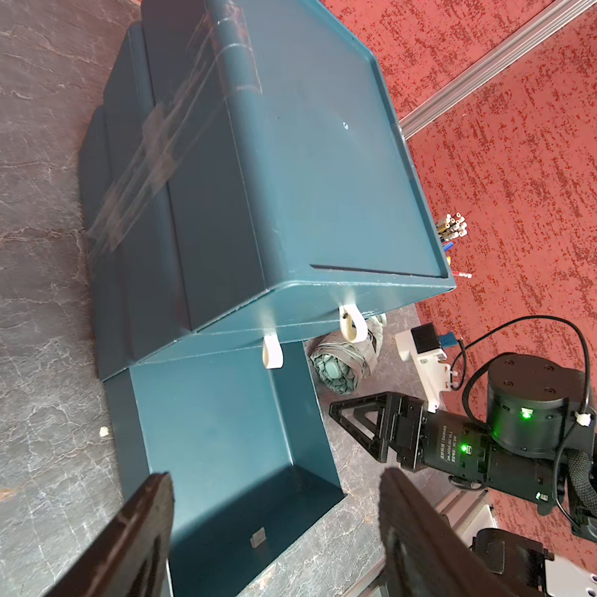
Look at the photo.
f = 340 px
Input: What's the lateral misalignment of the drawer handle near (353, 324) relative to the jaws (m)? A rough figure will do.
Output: right by 0.05 m
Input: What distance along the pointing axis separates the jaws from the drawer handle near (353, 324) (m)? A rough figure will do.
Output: 0.12 m
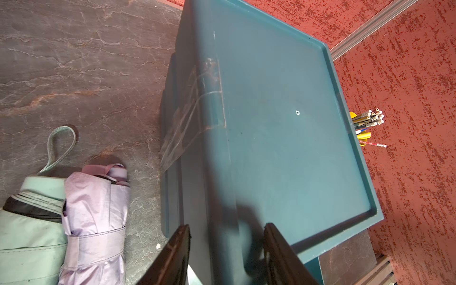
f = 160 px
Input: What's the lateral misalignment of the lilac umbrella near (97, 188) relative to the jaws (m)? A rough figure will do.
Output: left by 0.15 m
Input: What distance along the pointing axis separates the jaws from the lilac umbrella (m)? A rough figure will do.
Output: 0.08 m
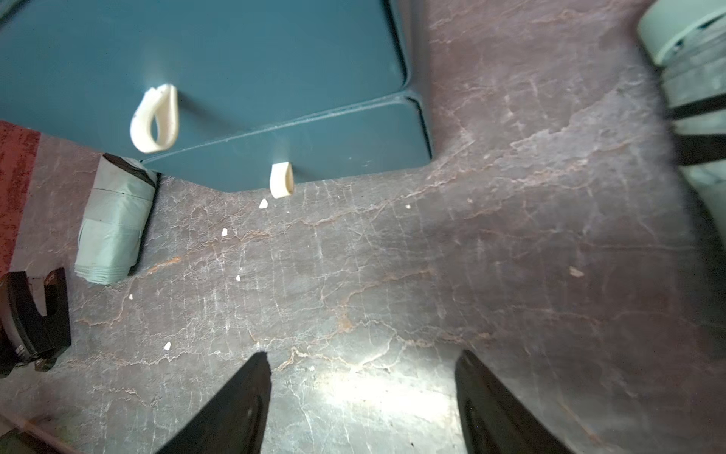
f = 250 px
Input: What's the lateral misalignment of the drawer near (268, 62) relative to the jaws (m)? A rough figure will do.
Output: left by 0.03 m
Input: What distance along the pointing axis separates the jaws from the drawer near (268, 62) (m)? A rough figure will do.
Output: 0.04 m
